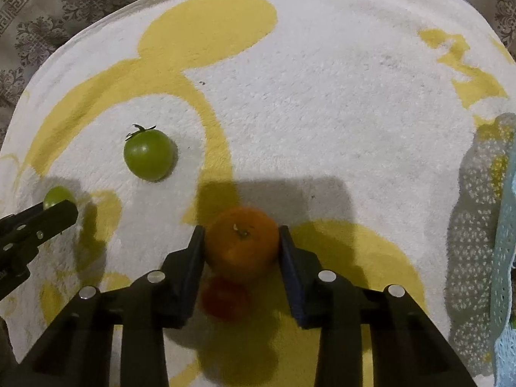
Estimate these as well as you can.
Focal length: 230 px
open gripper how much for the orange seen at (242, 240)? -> 3.7 cm.
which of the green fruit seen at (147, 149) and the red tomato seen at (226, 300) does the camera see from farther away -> The green fruit.
